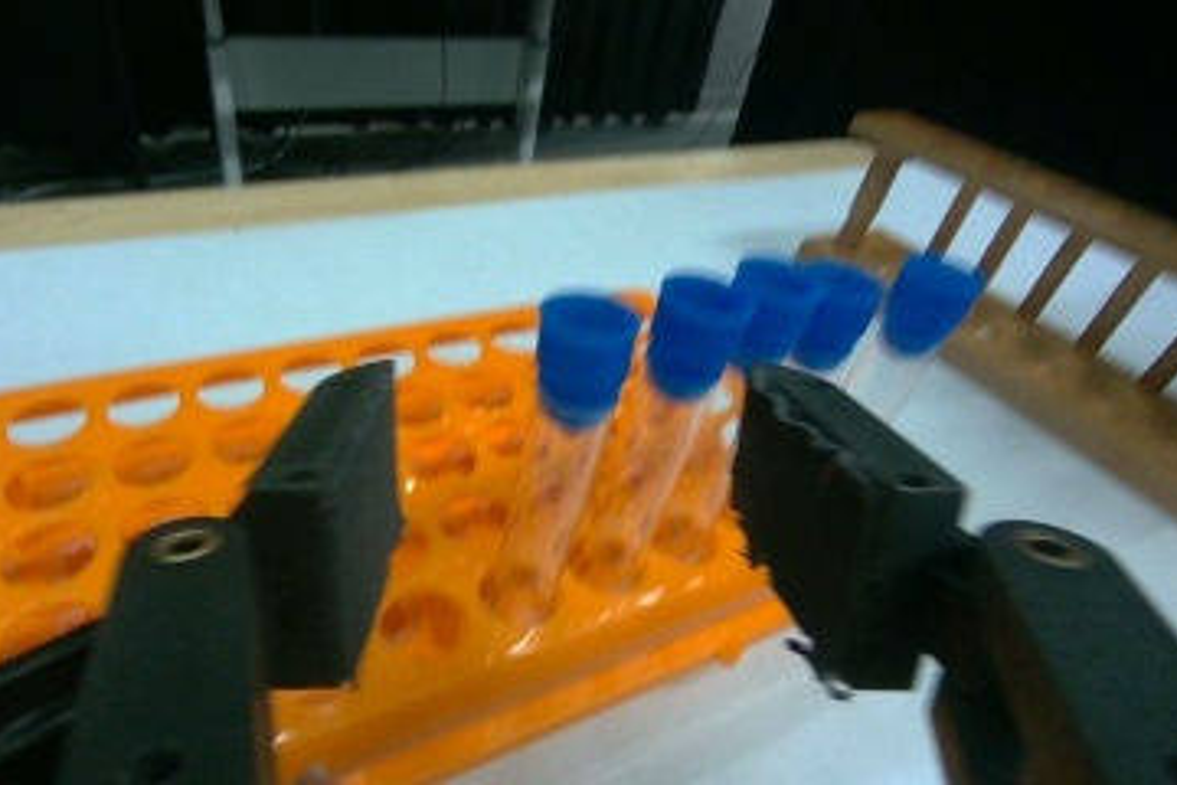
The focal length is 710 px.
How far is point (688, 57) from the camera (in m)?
2.500
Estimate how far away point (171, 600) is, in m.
0.061
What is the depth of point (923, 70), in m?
1.160
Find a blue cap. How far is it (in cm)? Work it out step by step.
Position in the image: (586, 331)
Endpoints: (576, 427), (592, 297)
Size in the image = √((592 − 576)² + (427 − 297)²) = 131 px
Actual size ≈ 2.2 cm
Distance from the camera = focal length × actual size / size in the image = 710 × 2.2 / 131 = 11.9 cm
